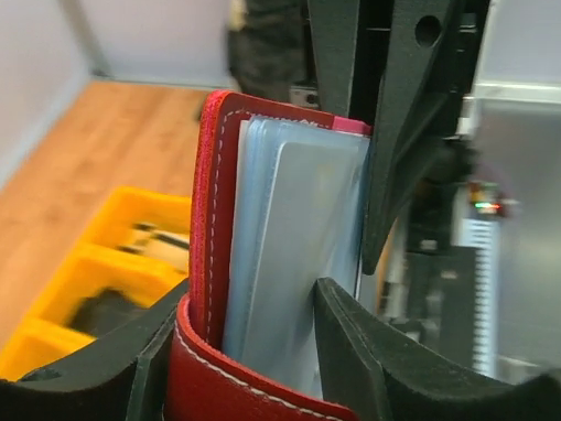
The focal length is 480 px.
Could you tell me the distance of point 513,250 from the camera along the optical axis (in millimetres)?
657

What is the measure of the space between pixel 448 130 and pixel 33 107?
0.951m

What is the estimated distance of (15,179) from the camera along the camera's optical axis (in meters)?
0.867

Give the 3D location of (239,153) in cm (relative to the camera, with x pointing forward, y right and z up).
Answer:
(10.6, -0.9, 1.3)

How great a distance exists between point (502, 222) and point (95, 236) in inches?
22.73

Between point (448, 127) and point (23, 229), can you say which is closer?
point (448, 127)

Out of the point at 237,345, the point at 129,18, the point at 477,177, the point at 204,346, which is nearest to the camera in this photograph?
the point at 204,346

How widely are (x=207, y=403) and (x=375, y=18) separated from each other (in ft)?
0.439

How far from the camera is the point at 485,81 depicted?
0.886 metres

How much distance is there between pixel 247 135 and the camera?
10.6 centimetres

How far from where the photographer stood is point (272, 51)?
702 millimetres

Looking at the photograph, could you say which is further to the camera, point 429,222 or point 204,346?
point 429,222

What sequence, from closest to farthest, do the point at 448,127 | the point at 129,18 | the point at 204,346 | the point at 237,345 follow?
the point at 204,346, the point at 237,345, the point at 448,127, the point at 129,18

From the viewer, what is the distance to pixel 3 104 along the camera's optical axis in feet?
2.856

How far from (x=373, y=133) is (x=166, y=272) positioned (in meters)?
0.486

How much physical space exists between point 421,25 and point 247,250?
0.097 metres

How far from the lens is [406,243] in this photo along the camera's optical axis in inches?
26.86

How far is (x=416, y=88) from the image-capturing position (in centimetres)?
15.6

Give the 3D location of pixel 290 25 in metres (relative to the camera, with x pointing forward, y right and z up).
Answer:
(0.652, 0.012, 0.250)

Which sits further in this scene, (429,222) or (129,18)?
(129,18)

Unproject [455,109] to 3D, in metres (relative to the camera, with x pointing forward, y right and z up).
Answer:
(0.197, 0.071, 0.041)

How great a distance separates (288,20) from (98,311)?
0.472 m

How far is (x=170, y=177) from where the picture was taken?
0.821 m
